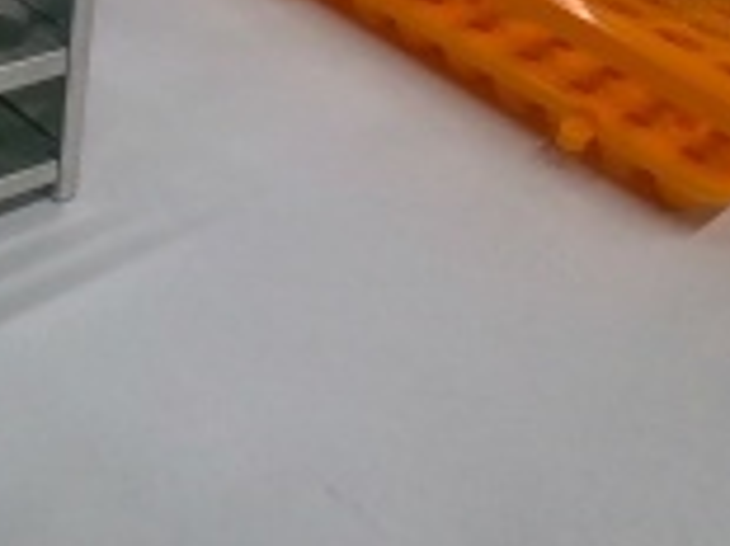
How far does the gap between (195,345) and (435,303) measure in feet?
0.22

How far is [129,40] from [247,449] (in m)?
0.17

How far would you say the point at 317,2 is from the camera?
0.39m

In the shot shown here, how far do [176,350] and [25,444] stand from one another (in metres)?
0.04

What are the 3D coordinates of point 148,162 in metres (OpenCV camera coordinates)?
(-0.060, -0.031, 0.284)

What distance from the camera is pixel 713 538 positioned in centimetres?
22.9

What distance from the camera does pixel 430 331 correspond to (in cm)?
25.9

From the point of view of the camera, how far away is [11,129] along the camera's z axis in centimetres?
23.9

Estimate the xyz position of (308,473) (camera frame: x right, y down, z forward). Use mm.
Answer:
(-12, 42, 212)

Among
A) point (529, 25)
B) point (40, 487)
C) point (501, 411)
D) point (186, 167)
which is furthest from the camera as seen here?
point (529, 25)

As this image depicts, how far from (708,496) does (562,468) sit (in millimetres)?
36

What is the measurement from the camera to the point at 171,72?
325mm

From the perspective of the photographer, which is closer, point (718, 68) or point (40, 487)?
point (40, 487)

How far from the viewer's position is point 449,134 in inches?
13.44

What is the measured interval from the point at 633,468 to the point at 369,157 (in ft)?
0.42

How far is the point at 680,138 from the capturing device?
329 millimetres

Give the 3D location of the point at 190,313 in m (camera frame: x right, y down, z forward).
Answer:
(-0.041, 0.010, 0.241)

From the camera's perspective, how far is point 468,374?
0.822ft

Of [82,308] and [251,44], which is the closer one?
[82,308]

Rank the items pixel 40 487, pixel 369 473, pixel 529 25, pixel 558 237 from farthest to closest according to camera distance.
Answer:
pixel 529 25 → pixel 558 237 → pixel 369 473 → pixel 40 487

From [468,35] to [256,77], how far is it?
0.247ft

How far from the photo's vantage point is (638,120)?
33.9 cm
